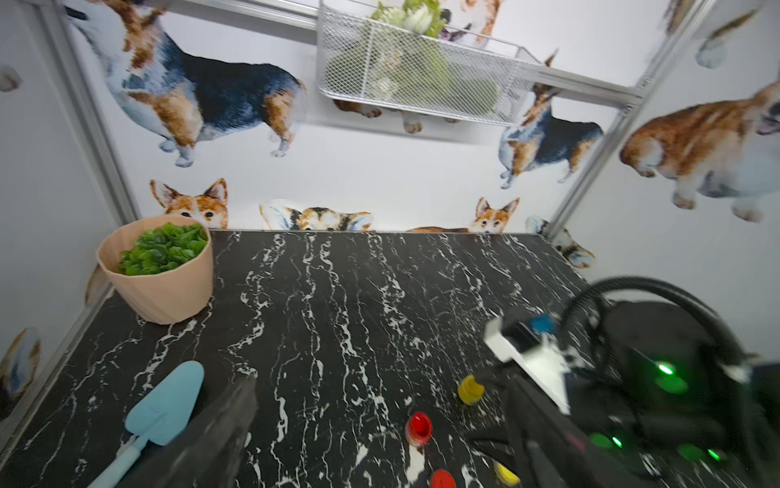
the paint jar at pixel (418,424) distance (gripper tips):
0.355 m
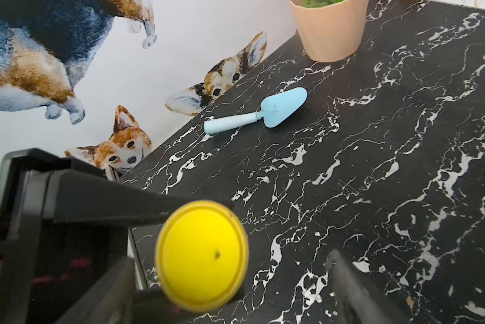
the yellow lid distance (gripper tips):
0.018 m
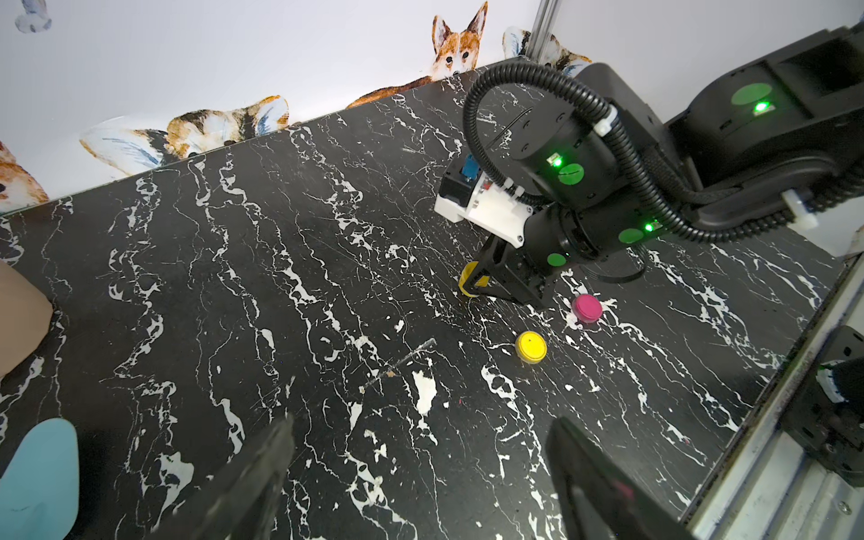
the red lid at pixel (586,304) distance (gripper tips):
0.356 m
